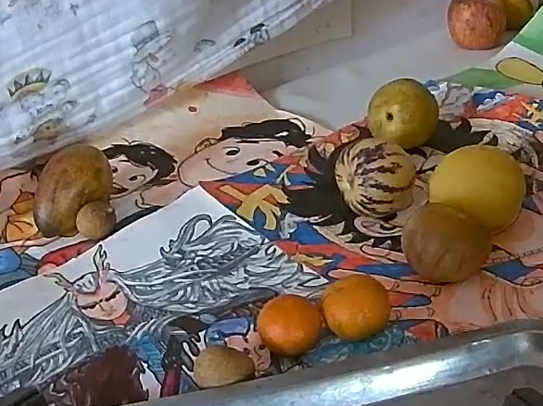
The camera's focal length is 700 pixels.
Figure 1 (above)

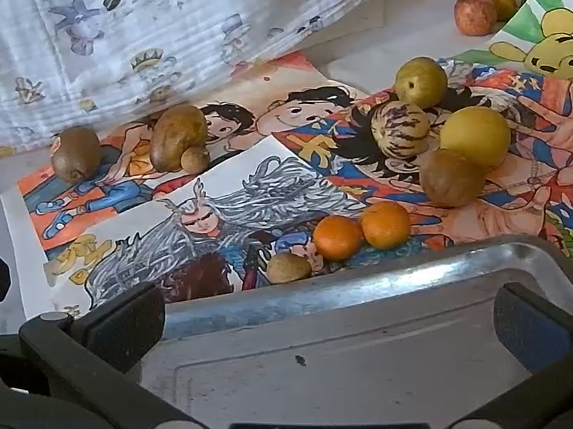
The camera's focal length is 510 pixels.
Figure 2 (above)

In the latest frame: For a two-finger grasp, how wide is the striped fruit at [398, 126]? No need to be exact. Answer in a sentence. That'd be about 54 mm.
